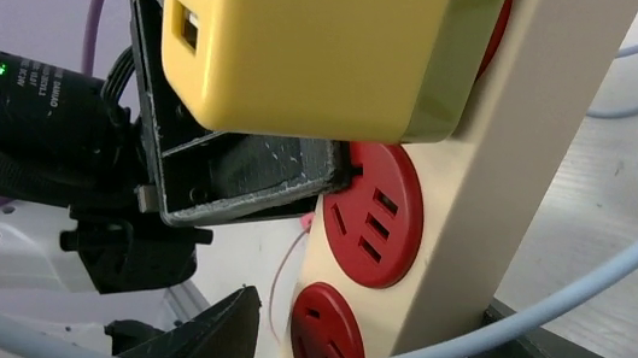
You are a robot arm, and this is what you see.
Relative to the TCP, is the beige power strip located at (484,177) off to the right?
Yes.
What's the distance to the yellow plug from the camera position?
0.063 m.
